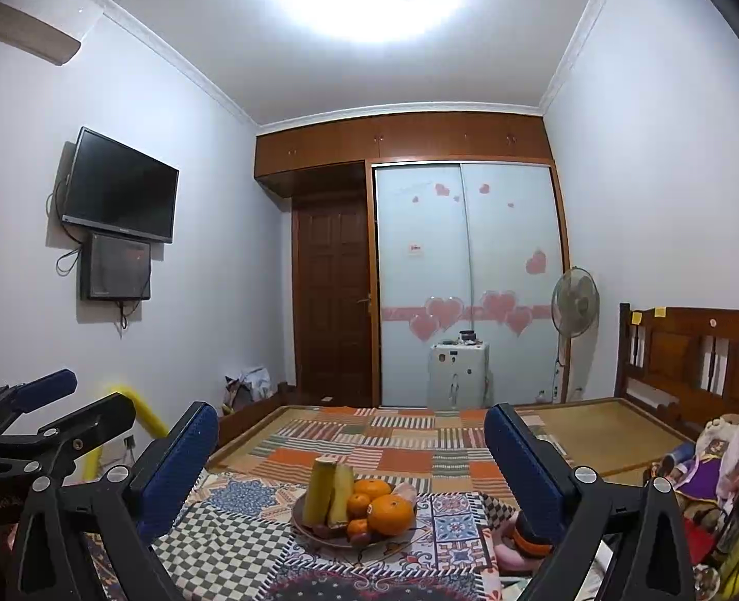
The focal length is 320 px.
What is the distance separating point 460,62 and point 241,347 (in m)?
2.711

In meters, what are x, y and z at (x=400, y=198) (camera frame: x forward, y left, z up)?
(2.429, -0.251, 0.802)

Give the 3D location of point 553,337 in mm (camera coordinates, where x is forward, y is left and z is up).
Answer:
(2150, -1416, -259)

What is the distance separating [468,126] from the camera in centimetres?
229.1

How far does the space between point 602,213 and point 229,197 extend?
2629 mm

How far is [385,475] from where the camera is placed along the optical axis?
900 millimetres

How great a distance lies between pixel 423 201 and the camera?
7.851 feet

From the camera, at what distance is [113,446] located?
1.020m

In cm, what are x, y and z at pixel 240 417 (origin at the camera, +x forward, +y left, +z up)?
(120.4, 53.9, -48.8)

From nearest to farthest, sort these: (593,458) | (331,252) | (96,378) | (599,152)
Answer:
(593,458) → (96,378) → (599,152) → (331,252)

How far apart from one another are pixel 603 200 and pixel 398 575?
2.122 m

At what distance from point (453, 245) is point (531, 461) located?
93.77 inches

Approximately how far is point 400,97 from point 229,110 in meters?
1.395

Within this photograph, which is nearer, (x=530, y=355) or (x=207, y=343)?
(x=207, y=343)

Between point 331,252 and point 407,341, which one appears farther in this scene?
point 331,252

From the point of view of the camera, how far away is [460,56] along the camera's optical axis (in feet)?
5.466

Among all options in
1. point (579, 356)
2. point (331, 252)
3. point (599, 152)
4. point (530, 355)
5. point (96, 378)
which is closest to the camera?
point (96, 378)

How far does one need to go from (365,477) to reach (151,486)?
971mm

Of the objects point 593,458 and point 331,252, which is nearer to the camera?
point 593,458

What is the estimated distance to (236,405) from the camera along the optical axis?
200.2cm

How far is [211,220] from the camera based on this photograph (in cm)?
199.1

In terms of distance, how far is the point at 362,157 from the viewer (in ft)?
7.980

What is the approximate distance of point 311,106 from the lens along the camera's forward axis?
7.629ft
